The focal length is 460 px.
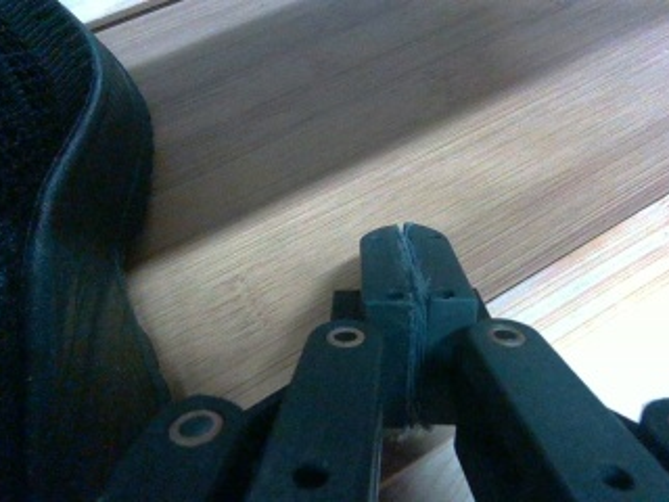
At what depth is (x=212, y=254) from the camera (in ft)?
0.437

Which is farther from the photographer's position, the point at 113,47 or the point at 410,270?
the point at 113,47

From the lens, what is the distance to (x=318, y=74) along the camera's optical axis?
168 mm

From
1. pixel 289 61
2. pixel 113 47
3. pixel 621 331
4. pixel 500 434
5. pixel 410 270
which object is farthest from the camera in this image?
pixel 113 47

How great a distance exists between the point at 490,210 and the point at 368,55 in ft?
0.268

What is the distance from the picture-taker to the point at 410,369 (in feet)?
0.255

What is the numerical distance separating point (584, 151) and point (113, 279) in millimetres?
133

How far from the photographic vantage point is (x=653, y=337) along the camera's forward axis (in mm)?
102

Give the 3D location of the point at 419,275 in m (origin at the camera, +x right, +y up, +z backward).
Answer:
(0.015, -0.004, -0.082)

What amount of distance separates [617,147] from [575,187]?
21 millimetres

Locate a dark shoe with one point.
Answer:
(7, 260)

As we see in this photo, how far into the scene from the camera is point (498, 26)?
0.550 feet

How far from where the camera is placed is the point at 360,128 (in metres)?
0.151

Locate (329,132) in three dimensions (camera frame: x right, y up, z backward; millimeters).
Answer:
(-2, 39, -152)

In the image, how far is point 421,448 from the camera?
0.083 metres

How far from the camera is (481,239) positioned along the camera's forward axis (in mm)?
122

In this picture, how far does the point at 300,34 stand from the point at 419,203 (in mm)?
98

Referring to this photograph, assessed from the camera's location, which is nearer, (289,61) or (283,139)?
(283,139)
